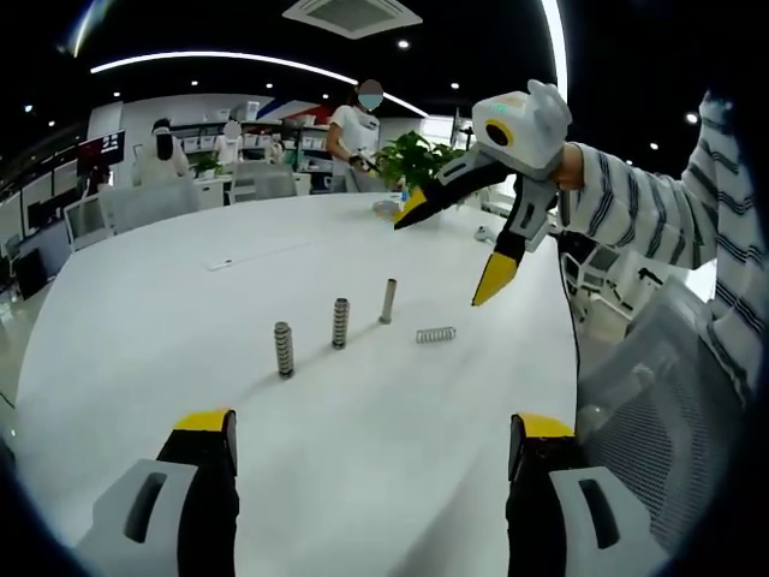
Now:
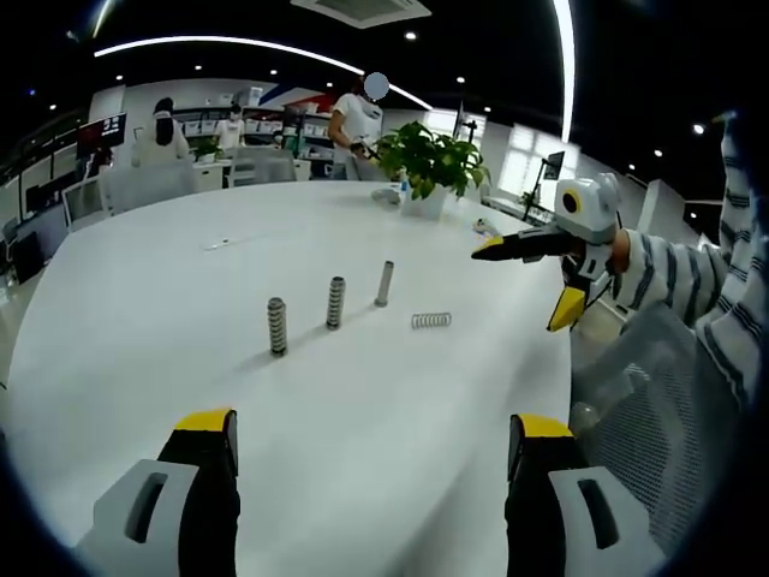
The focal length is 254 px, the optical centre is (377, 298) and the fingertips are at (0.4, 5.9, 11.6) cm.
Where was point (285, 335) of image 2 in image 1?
[292, 358]
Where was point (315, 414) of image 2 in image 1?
[323, 433]
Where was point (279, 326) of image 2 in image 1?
[286, 349]
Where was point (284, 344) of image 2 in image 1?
[291, 366]
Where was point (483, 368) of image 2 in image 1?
[488, 380]
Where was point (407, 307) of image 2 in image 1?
[412, 323]
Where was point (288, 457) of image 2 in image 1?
[296, 474]
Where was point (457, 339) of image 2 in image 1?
[462, 353]
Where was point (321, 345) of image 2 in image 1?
[327, 365]
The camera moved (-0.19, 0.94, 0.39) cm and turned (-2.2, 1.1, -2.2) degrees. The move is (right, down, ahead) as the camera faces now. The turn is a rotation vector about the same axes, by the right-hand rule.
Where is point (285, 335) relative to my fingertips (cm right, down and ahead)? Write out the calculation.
In image 1: (292, 358)
Lens distortion: small
Corrected for the turn = (292, 358) rotated by (2.2, -1.1, 2.2) degrees = (285, 345)
Disparity in y = 345 - 335 = 10 px
Pixels from centre = 345 - 298 = 47 px
Depth = (focal length * move down - pixels from centre * move ahead) / disparity = (254 * 0.94 - 47 * 0.39) / 10 = (238.76 - 18.33) / 10 = 220.43 / 10 = 22.0 cm
Right of the camera ~ -8.5 cm
Down from the camera ~ 3.5 cm
From the fingertips = (right, down, depth) - fingertips = (-8.5, 3.5, 22.0) - (0.4, 5.9, 11.6) = (-8.9, -2.4, 10.4) cm
Would the fingertips close on that exact spot? no
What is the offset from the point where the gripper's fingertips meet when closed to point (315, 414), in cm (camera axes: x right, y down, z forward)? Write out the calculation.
In image 1: (323, 433)
Lens distortion: too large to triangulate
Depth by eye ~ 17.8 cm
Right of the camera ~ -4.8 cm
Down from the camera ~ 9.0 cm
From the fingertips = (right, down, depth) - fingertips = (-4.8, 9.0, 17.8) - (0.4, 5.9, 11.6) = (-5.2, 3.1, 6.2) cm
Would the fingertips close on that exact spot? no
